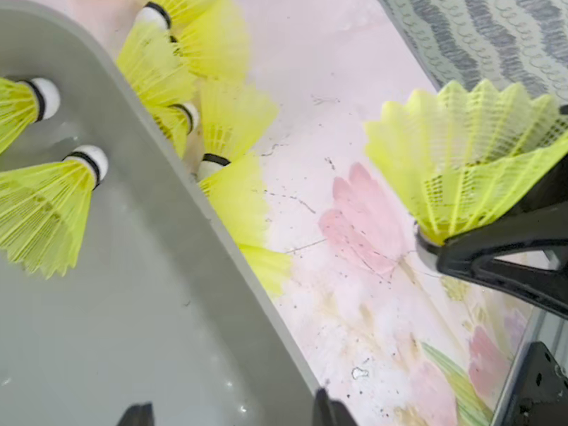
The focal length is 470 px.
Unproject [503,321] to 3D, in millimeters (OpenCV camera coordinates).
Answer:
(232, 106, 556)

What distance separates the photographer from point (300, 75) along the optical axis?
47.6 cm

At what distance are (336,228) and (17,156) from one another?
0.272m

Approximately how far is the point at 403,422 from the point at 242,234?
0.217 m

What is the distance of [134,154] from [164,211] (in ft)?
0.131

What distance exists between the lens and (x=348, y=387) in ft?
1.314

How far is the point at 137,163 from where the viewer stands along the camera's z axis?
0.978 feet

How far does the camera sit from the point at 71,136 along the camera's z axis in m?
0.306

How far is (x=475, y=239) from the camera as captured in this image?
0.199 meters

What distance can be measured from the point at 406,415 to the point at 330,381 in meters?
0.084

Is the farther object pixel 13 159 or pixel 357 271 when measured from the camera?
pixel 357 271

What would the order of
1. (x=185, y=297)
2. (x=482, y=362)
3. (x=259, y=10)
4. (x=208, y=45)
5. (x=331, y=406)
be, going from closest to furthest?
(x=331, y=406) < (x=185, y=297) < (x=208, y=45) < (x=259, y=10) < (x=482, y=362)

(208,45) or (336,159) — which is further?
(336,159)

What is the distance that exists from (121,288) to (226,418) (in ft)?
0.351

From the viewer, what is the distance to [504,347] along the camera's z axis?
54.2 cm

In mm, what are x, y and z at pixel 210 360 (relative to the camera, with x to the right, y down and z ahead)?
(-52, 91, 329)

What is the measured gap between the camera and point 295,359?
0.980 feet

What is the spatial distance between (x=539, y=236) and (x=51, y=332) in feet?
0.823

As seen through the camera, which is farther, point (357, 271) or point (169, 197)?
point (357, 271)

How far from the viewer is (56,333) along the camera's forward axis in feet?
0.896

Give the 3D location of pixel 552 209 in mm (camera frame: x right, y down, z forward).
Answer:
(102, -3, 197)

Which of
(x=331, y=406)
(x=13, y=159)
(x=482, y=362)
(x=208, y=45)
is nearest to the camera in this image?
(x=331, y=406)

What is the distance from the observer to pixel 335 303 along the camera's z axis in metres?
0.417
